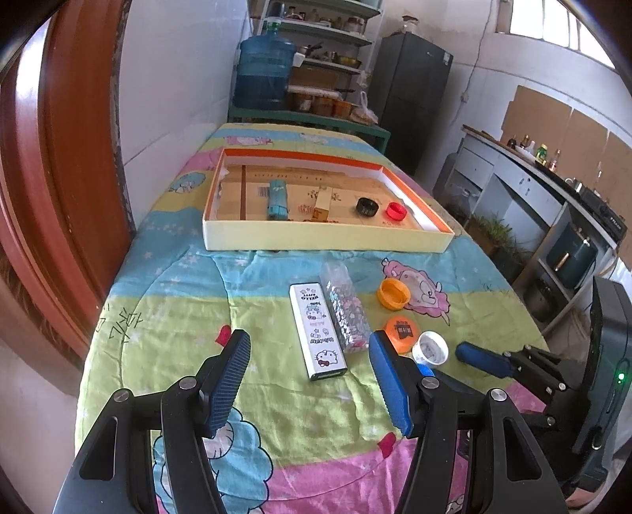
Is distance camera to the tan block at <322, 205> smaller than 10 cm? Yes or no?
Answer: No
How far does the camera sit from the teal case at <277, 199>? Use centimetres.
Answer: Roughly 28.2 cm.
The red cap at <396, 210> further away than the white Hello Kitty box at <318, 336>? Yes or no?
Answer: Yes
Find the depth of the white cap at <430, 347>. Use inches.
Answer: Roughly 6.9 in.
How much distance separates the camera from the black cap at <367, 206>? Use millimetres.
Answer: Roughly 318 mm from the viewpoint.
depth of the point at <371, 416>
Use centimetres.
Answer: Depth: 13.8 cm.
